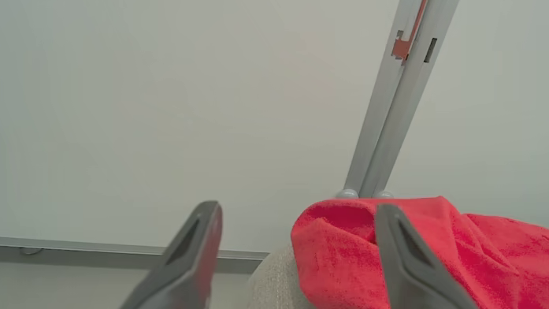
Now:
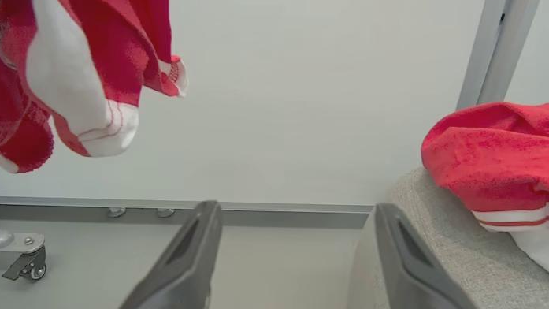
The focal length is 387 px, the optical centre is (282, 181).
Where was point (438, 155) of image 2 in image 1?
[302, 249]
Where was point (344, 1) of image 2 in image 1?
[239, 45]
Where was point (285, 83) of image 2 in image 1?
[173, 123]
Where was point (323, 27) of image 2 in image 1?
[216, 69]
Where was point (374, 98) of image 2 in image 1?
[269, 147]
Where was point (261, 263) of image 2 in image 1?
out of view
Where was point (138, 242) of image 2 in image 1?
out of view
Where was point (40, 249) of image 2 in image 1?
out of view
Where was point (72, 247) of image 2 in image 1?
out of view
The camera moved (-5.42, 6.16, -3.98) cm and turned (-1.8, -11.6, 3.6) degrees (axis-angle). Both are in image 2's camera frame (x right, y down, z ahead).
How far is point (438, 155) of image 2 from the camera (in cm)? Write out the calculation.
Match in image 1: (302, 249)
Lens distortion: small
With the camera's turn undone = (302, 249) rotated by (1.8, 11.6, -3.6) degrees = (386, 235)
Parallax in y = 235 − 155 = 80 px
Pixels from centre = 235 − 181 = 54 px
Depth = (focal length × move down − pixels from centre × move ahead) / parallax = (387 × 6.16 − 54 × (-3.98)) / 80 = (2383.92 − (-214.92)) / 80 = 2598.84 / 80 = 32.5 cm
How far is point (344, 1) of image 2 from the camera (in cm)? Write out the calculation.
Match in image 1: (239, 45)
Lens distortion: small
With the camera's turn undone = (239, 45) rotated by (1.8, 11.6, -3.6) degrees = (309, 32)
Parallax in x = 309 − 344 = -35 px
Pixels from centre = 309 − 282 = 27 px
Depth = (focal length × move right − pixels from centre × move ahead) / parallax = (387 × (-5.42) − 27 × (-3.98)) / (-35) = (-2097.54 − (-107.46)) / (-35) = -1990.08 / (-35) = 56.9 cm
